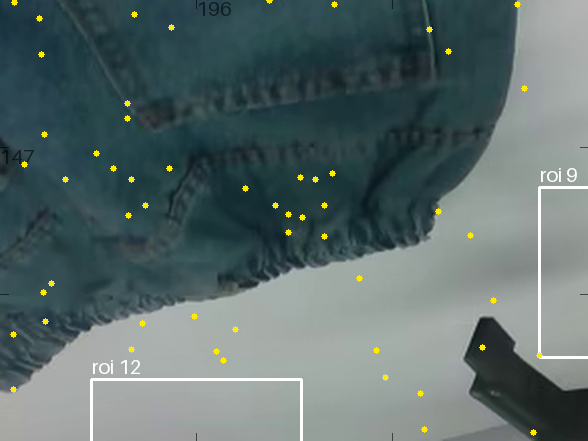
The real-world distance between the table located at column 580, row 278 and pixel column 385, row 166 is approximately 19.4cm.
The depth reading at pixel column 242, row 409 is 76.8cm.
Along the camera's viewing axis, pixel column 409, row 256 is 61.0cm out.
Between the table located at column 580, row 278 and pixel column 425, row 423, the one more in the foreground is the table located at column 580, row 278.
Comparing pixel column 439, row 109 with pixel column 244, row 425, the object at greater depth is pixel column 244, row 425.
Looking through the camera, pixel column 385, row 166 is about 52.2cm away.
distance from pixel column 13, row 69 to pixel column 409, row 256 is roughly 24.6cm
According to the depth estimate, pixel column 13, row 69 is 43.2cm from the camera.
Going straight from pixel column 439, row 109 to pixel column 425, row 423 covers 40.5cm.
